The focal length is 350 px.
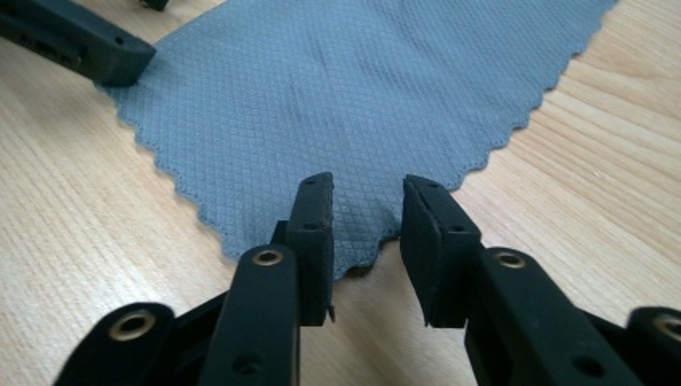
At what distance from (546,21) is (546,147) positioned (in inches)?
2.94

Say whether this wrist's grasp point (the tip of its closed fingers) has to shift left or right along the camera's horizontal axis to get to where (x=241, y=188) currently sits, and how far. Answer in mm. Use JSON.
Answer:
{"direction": "left", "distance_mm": 38}

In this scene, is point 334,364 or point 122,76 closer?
point 334,364

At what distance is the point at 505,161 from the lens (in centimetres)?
12.7

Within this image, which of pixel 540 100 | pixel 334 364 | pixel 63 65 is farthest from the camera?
pixel 540 100

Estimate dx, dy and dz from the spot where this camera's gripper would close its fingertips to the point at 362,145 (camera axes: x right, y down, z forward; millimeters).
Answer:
(-2, -22, 2)

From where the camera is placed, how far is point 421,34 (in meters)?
0.15

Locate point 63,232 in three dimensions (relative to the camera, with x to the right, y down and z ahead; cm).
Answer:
(-8.7, 1.3, 10.9)

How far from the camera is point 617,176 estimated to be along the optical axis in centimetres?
12.6

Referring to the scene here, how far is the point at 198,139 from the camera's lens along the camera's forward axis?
0.11 meters

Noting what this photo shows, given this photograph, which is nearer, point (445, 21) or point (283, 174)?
point (283, 174)

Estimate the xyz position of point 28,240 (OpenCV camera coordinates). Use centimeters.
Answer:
(-9.7, 1.5, 10.7)

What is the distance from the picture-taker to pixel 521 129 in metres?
0.13

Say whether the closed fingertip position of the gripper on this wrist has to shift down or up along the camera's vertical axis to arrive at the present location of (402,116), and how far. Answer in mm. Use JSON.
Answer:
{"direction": "up", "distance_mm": 35}

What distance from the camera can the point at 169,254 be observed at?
0.11 meters

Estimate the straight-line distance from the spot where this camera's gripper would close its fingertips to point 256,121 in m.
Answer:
0.05

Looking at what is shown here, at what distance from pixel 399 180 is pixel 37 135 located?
0.424 ft

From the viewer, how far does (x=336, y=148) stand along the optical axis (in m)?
0.11

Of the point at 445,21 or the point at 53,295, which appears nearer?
the point at 53,295

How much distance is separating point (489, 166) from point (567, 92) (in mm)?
55

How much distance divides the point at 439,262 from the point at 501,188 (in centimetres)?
6.5

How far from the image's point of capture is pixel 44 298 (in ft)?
0.33

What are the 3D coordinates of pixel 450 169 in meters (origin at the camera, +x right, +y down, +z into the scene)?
(0.039, -0.008, 0.124)

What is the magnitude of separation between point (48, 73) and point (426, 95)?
0.15 m

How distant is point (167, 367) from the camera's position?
0.174 ft

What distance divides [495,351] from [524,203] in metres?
0.07

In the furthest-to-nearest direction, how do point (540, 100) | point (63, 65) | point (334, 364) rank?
point (540, 100)
point (63, 65)
point (334, 364)
